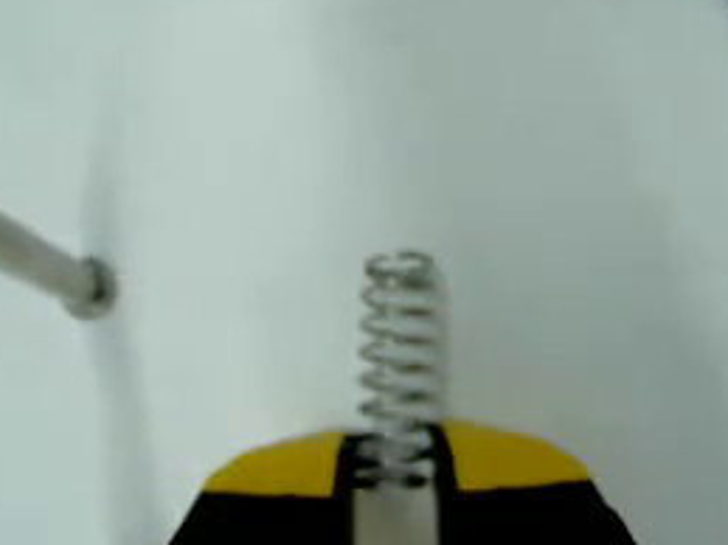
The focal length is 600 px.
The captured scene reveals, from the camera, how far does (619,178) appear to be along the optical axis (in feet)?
0.457

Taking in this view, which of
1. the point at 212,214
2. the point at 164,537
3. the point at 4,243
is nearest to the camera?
the point at 4,243

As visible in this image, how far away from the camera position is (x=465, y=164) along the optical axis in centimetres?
14.6

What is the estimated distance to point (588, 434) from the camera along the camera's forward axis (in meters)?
0.125

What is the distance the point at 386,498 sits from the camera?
127mm

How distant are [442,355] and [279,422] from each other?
0.132 feet

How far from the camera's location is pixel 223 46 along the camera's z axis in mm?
166

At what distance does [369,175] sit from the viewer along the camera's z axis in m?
0.149

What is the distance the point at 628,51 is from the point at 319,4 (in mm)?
93

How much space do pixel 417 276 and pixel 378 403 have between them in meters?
0.031

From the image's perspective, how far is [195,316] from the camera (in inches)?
5.69

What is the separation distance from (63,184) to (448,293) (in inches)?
4.53

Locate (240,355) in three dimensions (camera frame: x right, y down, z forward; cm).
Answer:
(-2.9, 2.0, 14.1)

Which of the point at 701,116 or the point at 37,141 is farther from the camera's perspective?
the point at 37,141

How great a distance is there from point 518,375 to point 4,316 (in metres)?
0.140

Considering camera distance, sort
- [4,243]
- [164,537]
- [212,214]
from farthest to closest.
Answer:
[212,214] > [164,537] > [4,243]

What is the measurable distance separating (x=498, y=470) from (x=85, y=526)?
0.106 metres

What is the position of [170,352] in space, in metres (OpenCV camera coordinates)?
(-0.048, 0.021, 0.143)

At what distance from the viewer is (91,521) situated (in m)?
0.133

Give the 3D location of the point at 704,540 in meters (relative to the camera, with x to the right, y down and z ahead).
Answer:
(0.076, 0.067, 0.113)

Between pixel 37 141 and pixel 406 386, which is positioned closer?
pixel 406 386

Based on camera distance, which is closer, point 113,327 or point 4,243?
point 4,243

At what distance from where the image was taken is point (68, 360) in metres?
0.146
